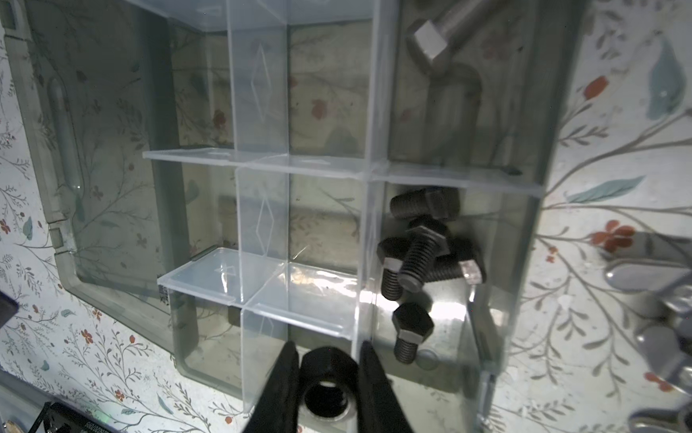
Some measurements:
estimated depth of pixel x=619, y=363	158 mm
camera depth of the black nut at x=327, y=379	84 mm
range the black nut at x=327, y=379 to pixel x=370, y=352	15 mm
